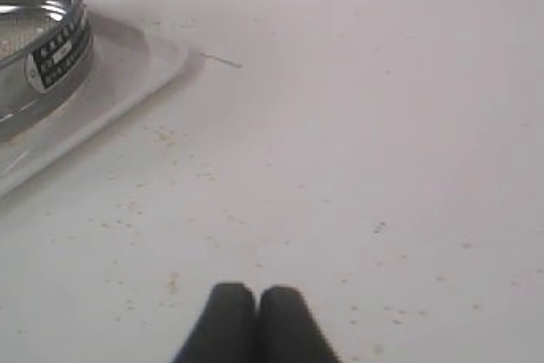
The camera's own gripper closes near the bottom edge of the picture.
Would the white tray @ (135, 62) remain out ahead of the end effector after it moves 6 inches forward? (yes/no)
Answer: yes
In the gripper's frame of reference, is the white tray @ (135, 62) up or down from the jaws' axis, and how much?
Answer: Go 2.3 inches down.
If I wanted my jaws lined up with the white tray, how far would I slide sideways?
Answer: 2.9 inches left, more or less.
